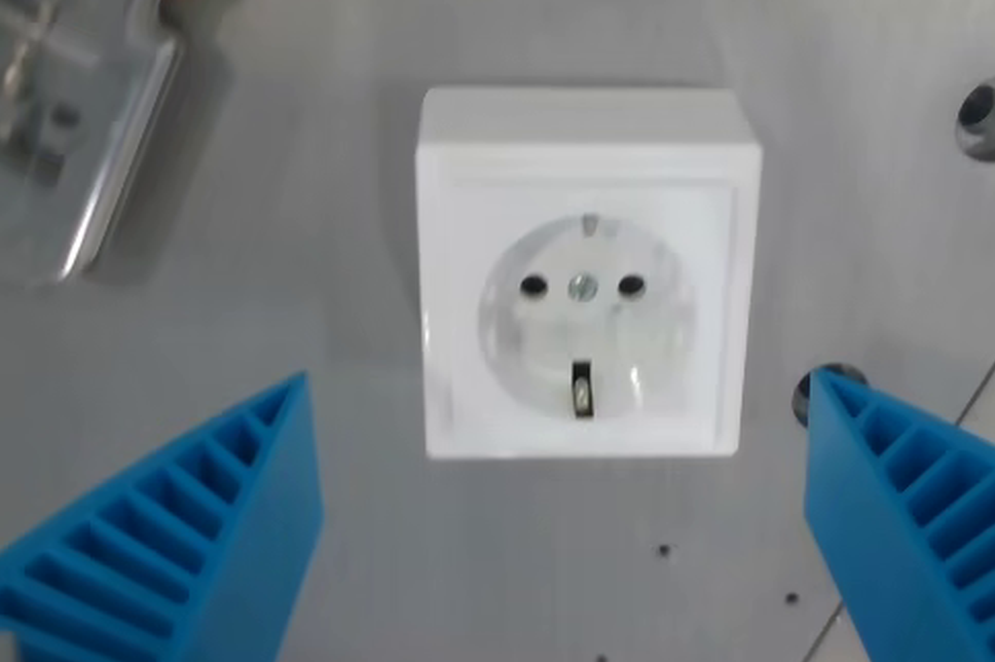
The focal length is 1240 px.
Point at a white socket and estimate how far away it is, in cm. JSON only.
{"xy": [588, 214], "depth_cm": 22.1}
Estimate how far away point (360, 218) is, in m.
0.27
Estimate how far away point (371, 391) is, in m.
0.29
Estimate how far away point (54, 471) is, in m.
0.29
